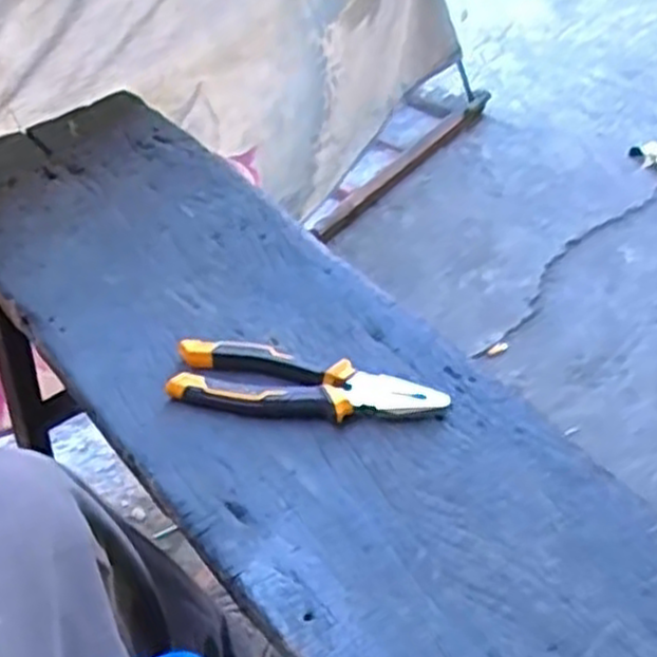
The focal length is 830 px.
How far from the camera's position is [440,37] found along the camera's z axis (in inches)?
58.29

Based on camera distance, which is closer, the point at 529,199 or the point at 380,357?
the point at 380,357

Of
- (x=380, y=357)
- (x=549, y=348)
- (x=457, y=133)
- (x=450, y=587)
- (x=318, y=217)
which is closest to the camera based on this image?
(x=450, y=587)

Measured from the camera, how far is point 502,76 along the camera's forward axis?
1.671 metres

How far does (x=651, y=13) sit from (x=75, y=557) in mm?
1771

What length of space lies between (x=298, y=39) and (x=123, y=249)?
0.451m

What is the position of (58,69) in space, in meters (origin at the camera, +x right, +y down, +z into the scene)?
(-0.266, -0.254, 0.819)

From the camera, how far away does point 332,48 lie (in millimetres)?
1117

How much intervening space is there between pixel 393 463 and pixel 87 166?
437 mm

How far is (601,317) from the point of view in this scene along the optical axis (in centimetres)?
122.2

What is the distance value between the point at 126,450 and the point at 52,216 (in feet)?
0.875

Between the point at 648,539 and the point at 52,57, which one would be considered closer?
the point at 648,539

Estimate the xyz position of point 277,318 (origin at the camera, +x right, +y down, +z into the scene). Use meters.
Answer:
(-0.042, -0.008, 0.667)

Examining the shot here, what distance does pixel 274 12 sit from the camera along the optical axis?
3.383ft

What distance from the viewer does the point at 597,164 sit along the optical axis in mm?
1475

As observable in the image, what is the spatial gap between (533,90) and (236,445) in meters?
1.279

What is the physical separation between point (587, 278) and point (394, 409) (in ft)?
2.575

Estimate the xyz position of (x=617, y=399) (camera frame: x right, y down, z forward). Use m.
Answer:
(0.384, 0.096, 1.119)

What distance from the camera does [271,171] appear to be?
1.121m

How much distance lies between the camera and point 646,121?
156.3 centimetres

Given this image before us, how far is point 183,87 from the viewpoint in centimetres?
97.1

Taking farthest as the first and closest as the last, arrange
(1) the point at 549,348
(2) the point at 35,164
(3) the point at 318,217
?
(3) the point at 318,217 → (1) the point at 549,348 → (2) the point at 35,164

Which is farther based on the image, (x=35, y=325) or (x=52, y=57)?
(x=52, y=57)
